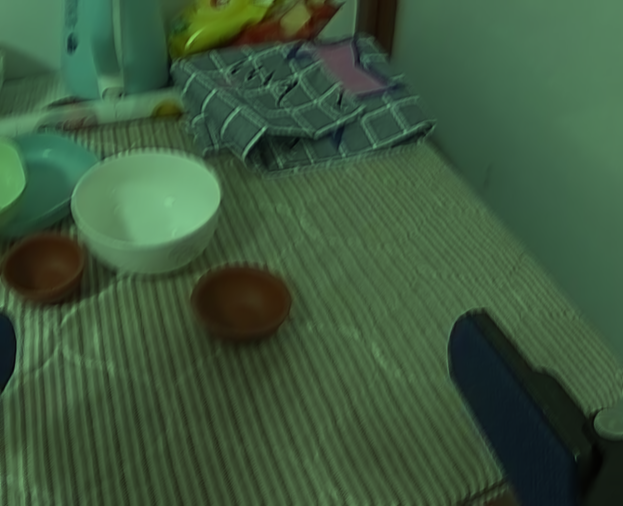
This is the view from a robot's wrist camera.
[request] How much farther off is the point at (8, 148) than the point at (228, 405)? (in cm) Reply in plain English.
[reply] About 8.5 centimeters further away.
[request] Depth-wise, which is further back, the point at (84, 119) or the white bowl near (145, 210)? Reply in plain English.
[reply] The point at (84, 119).
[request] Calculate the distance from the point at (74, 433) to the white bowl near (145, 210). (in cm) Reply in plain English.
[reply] 21.0 centimeters
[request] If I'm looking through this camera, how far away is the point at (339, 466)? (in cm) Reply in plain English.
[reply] That's 31.5 centimeters.
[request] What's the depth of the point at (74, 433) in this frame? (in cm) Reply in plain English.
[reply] The depth is 29.9 centimeters.
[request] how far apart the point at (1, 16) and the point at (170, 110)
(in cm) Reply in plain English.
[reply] Best guess: 31.9 centimeters.
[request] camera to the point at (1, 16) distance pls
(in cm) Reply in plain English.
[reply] Somewhere near 57.5 centimeters.
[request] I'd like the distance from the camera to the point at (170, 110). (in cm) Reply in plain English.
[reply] I'd estimate 57.5 centimeters.
